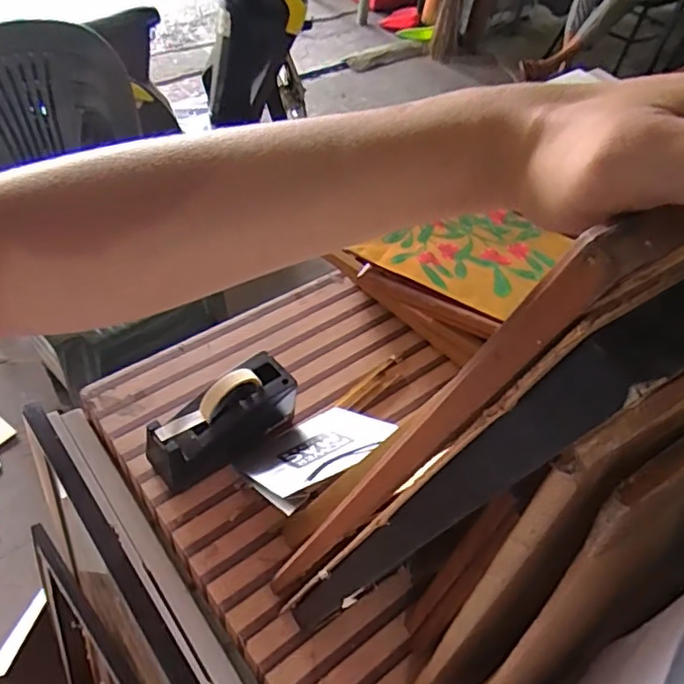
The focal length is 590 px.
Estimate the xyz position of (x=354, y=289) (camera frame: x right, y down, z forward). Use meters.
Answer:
(0.020, -0.092, 1.050)

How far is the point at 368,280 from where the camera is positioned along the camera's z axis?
98.7 centimetres

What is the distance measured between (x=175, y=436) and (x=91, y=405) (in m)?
0.192

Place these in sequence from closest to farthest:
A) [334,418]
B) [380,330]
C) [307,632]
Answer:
[307,632] < [334,418] < [380,330]

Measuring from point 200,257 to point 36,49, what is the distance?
1274 millimetres

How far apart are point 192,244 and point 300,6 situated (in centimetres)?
222.2

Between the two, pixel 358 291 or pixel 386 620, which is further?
pixel 358 291

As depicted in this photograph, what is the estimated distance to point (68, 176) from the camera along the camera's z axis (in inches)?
9.83

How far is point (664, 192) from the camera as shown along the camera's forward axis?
0.167 metres

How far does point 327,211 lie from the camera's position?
242mm

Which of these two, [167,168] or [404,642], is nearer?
[167,168]

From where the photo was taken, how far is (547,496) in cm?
32.5

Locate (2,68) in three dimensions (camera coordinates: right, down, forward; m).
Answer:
(-0.693, -0.557, 1.204)

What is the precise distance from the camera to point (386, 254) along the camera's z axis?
39.12 inches

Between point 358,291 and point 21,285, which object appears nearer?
point 21,285

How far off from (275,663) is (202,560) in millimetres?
148

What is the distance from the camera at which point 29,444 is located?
1.594 meters

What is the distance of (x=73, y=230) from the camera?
246 mm

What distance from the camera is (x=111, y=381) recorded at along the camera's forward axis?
0.852 m

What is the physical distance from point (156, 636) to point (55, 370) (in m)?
1.007

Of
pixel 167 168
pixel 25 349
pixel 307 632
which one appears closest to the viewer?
pixel 167 168

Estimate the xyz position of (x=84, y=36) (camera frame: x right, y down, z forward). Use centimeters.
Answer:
(-56.8, -67.2, 131.9)

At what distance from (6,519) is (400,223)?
1.609 m
